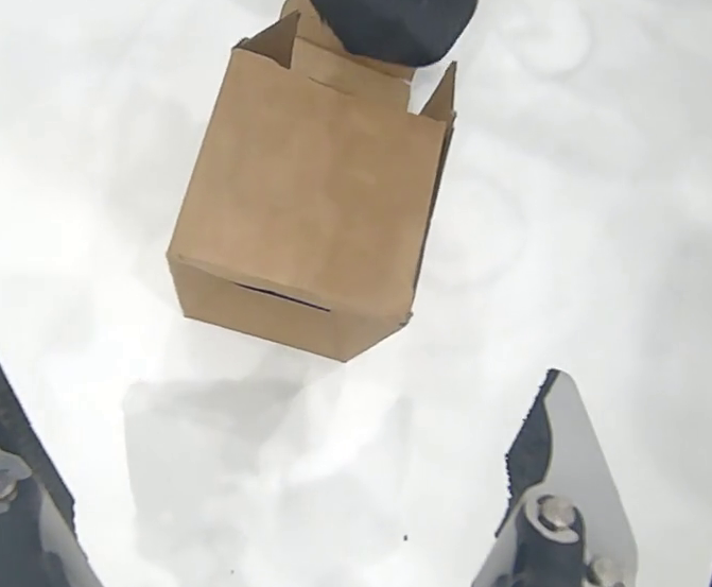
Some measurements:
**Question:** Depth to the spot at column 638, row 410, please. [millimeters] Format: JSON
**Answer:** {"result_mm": 283}

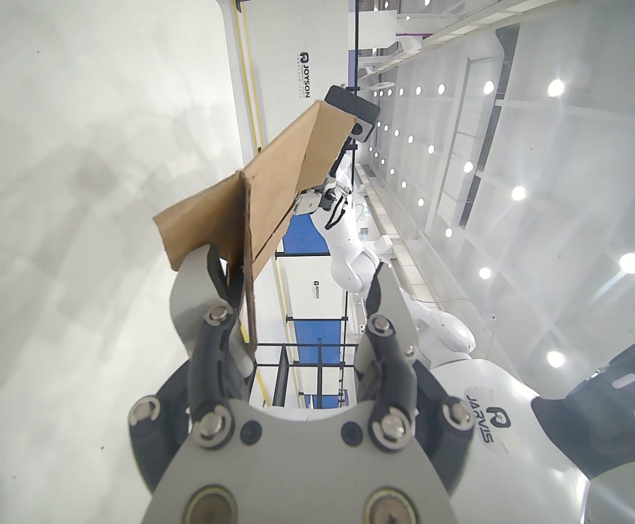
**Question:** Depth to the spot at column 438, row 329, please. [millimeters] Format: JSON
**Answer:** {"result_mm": 556}

